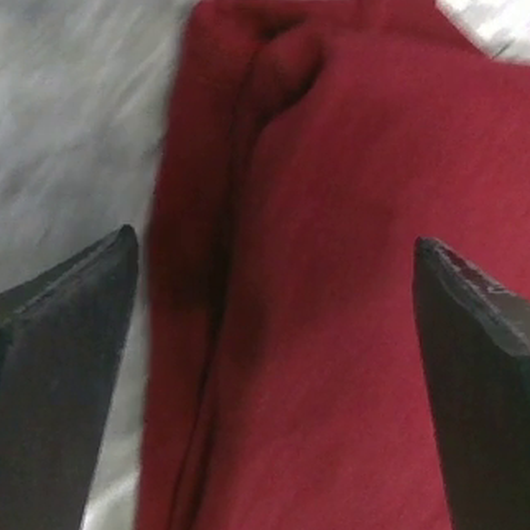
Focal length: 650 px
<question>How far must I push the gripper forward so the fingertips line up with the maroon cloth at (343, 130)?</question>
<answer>1.0 in</answer>
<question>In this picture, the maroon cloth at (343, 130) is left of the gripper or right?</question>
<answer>right</answer>
